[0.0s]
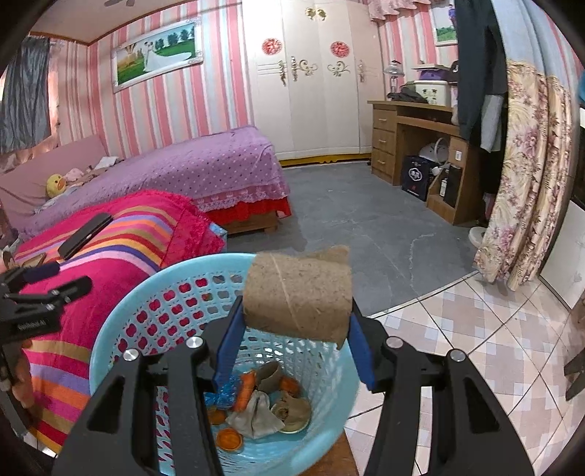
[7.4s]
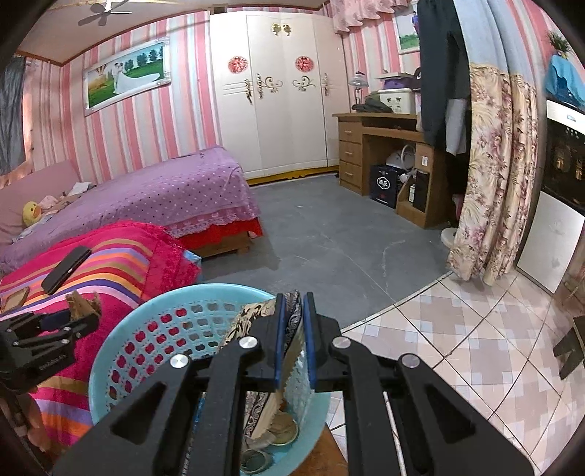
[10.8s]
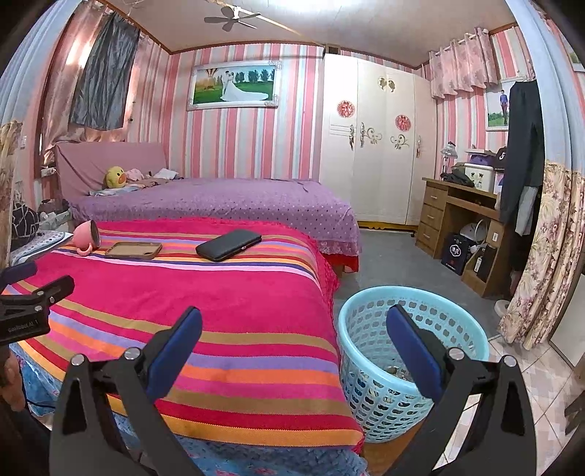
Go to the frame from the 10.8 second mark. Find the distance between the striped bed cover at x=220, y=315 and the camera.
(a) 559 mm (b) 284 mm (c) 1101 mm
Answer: (b)
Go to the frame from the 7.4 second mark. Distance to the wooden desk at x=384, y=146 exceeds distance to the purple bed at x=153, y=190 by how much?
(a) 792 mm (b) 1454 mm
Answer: (a)
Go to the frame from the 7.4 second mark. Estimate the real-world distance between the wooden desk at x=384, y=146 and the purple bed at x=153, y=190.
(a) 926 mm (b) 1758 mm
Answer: (b)
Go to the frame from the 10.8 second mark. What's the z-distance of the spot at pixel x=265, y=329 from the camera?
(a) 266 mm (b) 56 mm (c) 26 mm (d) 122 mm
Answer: (a)
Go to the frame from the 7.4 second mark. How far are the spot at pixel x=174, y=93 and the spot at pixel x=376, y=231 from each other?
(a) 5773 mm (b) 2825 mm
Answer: (b)
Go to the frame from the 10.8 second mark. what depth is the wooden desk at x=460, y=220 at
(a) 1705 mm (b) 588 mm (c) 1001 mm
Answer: (a)
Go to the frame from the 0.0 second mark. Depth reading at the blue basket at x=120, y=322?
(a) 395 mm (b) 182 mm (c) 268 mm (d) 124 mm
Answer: (b)
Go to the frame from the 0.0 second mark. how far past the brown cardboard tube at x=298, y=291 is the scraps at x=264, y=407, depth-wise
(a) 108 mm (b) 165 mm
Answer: (b)
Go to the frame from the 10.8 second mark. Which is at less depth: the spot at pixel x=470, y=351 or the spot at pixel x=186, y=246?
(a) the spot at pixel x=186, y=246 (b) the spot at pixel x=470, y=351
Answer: (b)
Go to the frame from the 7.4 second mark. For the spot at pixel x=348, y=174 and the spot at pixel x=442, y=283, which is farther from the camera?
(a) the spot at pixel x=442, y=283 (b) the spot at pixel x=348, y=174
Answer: (b)
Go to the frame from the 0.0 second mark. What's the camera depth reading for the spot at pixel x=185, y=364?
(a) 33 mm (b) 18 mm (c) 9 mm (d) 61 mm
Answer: (d)
